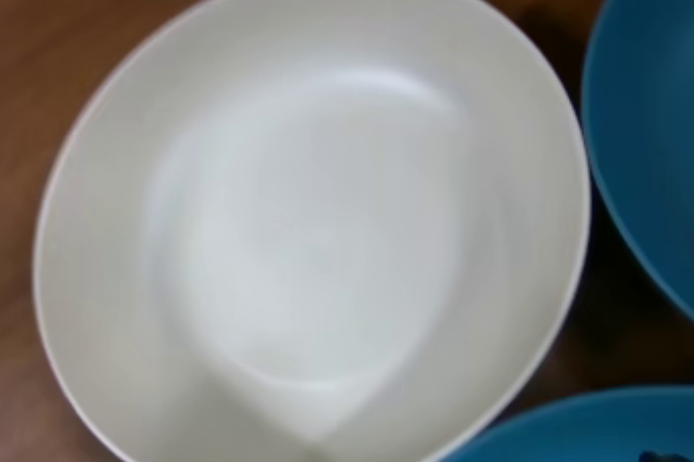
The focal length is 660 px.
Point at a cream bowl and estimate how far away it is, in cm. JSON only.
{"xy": [307, 221], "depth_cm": 28.0}
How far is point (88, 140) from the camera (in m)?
0.276
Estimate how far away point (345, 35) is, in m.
0.286
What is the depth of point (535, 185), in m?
0.231
